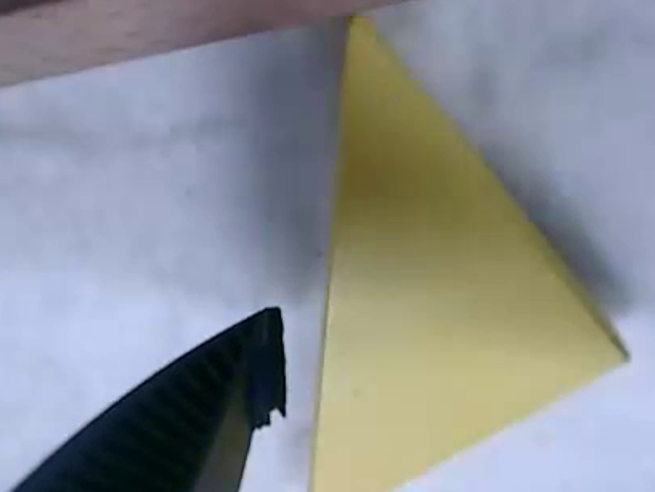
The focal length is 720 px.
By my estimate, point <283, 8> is one hundred eight millimetres from the camera.
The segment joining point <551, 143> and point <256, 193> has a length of fifty-two millimetres.
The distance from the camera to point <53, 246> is one hundred forty-one millimetres.
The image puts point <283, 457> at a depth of one hundred fifty-nine millimetres.
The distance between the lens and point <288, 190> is one hundred thirty-two millimetres.
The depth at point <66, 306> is one hundred forty-seven millimetres.
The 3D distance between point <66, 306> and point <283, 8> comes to seventy-seven millimetres.
